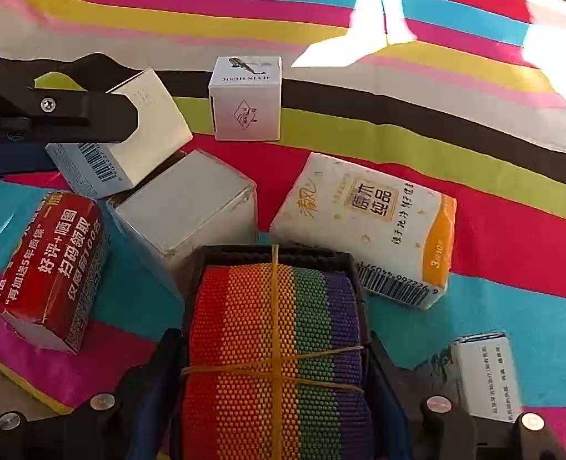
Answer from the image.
How much distance separates the camera from the tissue pack near (370, 222) in millimeters? A rough figure will do. Answer in a sentence.
=> It's about 130 millimetres away.
Find the distance between the plain white box near (186, 211) and the camera. Answer in millimeters. A rough figure will do. Tell me briefly.
=> Depth: 116 millimetres.
What's the distance from my viewpoint to the small white cube box near (246, 100) in millimeters? A rough figure will do. Tell me briefly.
=> About 177 millimetres.
How far back from the lens is the narrow white box near (486, 378) in millimeters? A rough figure will do. Answer in a sentence.
=> Its depth is about 89 millimetres.
How much distance lies between the plain white box near (186, 211) and pixel (298, 203), point to point in millimeters? A rough figure will do. Answer in a sentence.
=> It comes to 45 millimetres.
what is distance of pixel (298, 203) to the camera
Answer in millimeters. A rough figure will do. Tell me briefly.
=> 136 millimetres from the camera.
Looking at this photo, would you say pixel (118, 77) is nearer to the camera than the red box near (53, 272)?
=> No
What's the depth of the rainbow woven roll near (275, 372) in this frame in millimeters? A rough figure will do. Answer in a sentence.
=> The camera is 84 millimetres from the rainbow woven roll near (275, 372).
